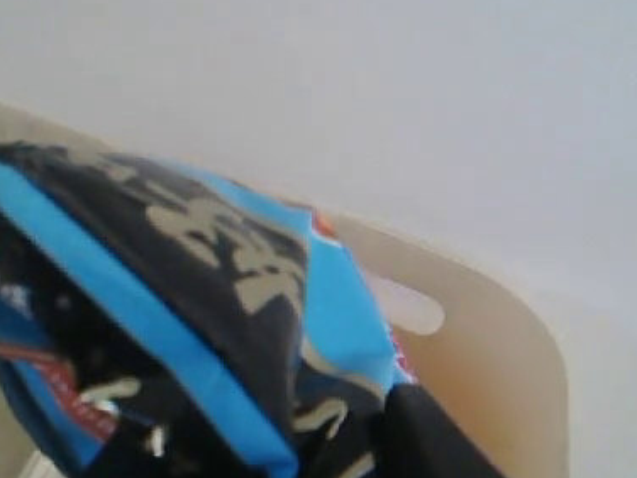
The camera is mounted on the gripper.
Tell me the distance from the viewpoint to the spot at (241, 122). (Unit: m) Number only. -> 0.395
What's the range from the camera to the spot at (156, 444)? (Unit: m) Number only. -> 0.087
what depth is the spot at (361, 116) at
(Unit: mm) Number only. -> 378
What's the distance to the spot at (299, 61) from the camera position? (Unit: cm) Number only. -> 36.6
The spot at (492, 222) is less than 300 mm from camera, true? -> no
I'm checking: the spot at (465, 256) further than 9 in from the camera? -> yes
